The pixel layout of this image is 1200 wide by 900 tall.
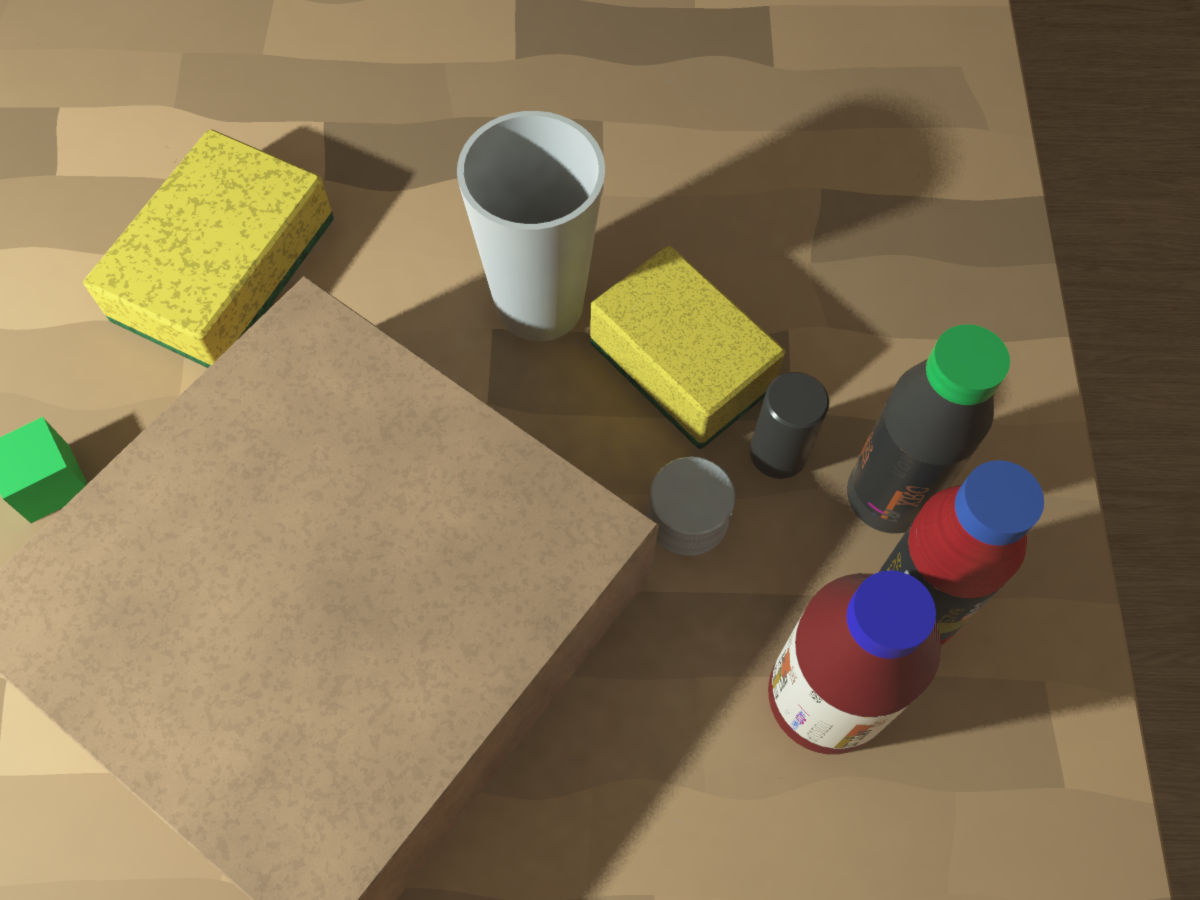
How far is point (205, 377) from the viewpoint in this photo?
21.22 inches

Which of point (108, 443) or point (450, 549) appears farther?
point (108, 443)

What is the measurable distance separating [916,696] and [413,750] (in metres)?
0.199

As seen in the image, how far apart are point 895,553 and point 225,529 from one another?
0.962ft

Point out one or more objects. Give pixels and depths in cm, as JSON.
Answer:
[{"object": "cylinder", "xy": [788, 424], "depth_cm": 54.1}, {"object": "sponge", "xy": [684, 346], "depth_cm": 58.1}]

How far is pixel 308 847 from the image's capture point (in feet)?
1.483

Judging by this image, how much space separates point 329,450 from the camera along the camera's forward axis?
0.524 meters

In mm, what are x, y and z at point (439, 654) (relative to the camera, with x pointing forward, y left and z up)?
(485, 66, -85)

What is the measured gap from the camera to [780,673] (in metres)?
0.513

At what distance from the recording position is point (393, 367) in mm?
542

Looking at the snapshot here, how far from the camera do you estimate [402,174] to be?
26.52 inches

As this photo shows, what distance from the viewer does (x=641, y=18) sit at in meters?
0.727

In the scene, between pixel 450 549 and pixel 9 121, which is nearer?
pixel 450 549

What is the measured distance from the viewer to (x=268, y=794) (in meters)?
0.460

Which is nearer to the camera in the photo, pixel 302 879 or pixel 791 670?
pixel 302 879

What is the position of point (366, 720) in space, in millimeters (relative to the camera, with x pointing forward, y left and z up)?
(473, 94, -109)

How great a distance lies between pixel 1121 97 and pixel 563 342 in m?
1.413

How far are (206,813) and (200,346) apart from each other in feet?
0.792
